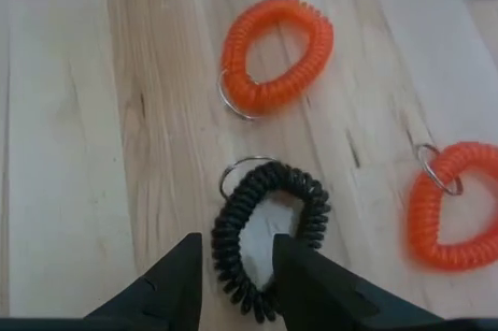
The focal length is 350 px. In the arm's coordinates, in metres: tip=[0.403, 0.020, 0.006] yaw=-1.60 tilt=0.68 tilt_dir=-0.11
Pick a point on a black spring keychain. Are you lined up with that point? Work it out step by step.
Black spring keychain: pixel (273, 176)
Spot straight below the gripper: (233, 251)
Offset right in the picture ≈ 0.015 m
Offset up in the picture ≈ 0.026 m
Picture right, in the arm's axes = (cos(yaw), sin(yaw)) = (cos(-1.60), sin(-1.60)) = (-0.029, -1.000)
Picture up, in the arm's axes = (-sin(yaw), cos(yaw)) = (1.000, -0.029)
Move = offset right × picture right + offset up × picture up = 0.015 × (-0.029, -1.000) + 0.026 × (1.000, -0.029) = (0.026, -0.016) m
Target = tip + move = (0.403, 0.020) + (0.026, -0.016) = (0.429, 0.004) m
Length of the move = √(0.026² + (-0.016)²) = 0.031 m
Lined up (within 0.02 m)? 0.031 ≥ 0.02, so no
